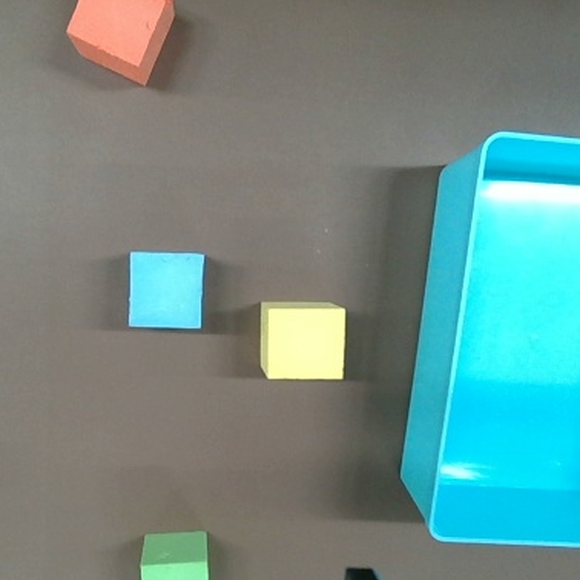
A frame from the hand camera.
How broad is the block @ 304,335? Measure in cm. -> 6.9 cm
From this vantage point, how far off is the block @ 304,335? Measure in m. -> 0.492 m
